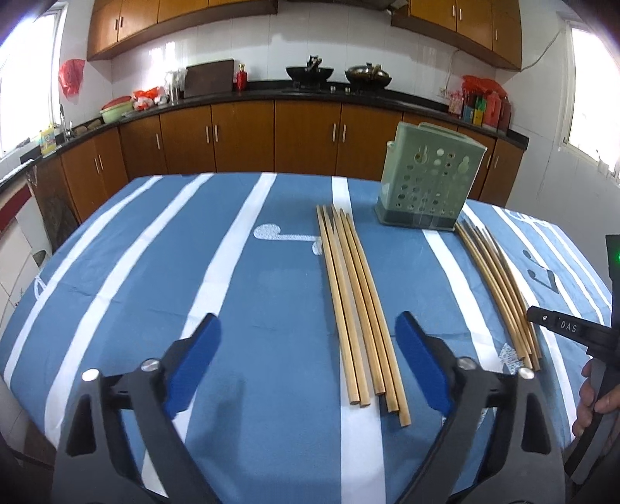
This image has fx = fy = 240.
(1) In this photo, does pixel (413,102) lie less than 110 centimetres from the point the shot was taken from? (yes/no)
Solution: no
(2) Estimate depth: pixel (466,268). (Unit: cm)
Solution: Estimated at 25.6 centimetres.
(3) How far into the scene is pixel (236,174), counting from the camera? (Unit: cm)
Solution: It's about 42.4 centimetres away.
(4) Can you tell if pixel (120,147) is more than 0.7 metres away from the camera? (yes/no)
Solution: yes
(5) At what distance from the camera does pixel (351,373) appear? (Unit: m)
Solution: About 0.153 metres from the camera.
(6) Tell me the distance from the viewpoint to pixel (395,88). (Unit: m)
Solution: Depth: 1.487 metres.
